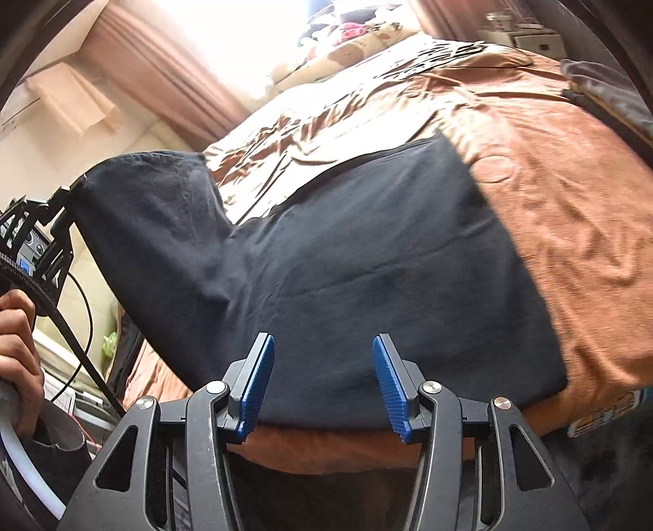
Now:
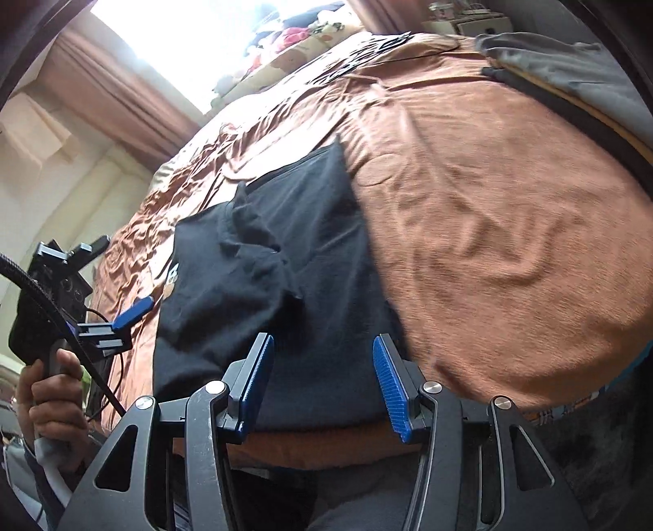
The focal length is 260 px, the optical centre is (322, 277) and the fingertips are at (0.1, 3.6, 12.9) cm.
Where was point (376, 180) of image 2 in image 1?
[493, 178]
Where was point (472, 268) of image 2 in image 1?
[591, 269]
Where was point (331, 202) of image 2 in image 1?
[462, 191]
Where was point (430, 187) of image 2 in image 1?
[548, 193]
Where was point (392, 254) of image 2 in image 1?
[524, 248]
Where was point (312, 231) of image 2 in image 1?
[446, 216]
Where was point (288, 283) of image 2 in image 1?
[418, 264]
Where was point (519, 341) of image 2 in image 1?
[625, 330]
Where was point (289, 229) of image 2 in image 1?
[411, 212]
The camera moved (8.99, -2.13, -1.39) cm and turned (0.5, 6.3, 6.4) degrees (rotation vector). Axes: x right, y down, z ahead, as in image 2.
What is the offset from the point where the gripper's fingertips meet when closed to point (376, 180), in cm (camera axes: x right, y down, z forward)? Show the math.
In image 1: (493, 178)
Lens distortion: too large to triangulate
Depth ≈ 25.8 cm
Right of the camera ≈ 5.6 cm
Down from the camera ≈ -10.2 cm
From the fingertips = (right, down, depth) − fingertips = (5.6, -10.2, 25.8) − (0.1, 3.6, 12.9) = (5.5, -13.8, 12.9) cm
Would closing now pinch that exact spot? no
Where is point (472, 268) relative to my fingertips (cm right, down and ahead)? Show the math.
In image 1: (591, 269)
Lens distortion: too large to triangulate
Depth ≈ 14.7 cm
Right of the camera ≈ 9.6 cm
Down from the camera ≈ -0.5 cm
From the fingertips = (right, down, depth) − fingertips = (9.6, -0.5, 14.7) − (0.1, 3.6, 12.9) = (9.5, -4.1, 1.8) cm
Would closing now pinch that exact spot? no
